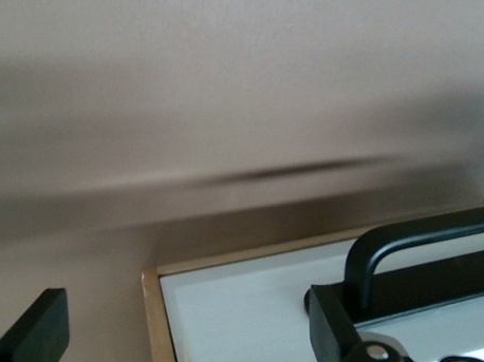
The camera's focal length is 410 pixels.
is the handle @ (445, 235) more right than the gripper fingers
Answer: yes
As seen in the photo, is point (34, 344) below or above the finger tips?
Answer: below
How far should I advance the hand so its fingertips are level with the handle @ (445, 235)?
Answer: around 2.1 centimeters
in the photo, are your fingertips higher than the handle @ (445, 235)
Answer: no
